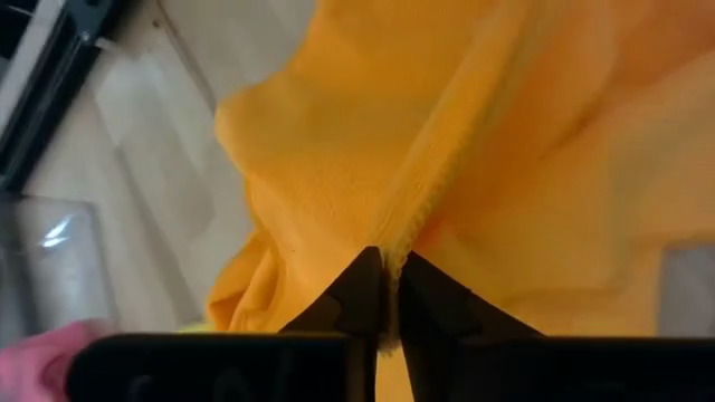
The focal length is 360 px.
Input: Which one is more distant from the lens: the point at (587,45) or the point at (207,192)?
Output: the point at (207,192)
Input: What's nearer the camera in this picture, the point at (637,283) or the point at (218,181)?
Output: the point at (637,283)
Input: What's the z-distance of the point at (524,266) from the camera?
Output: 168mm
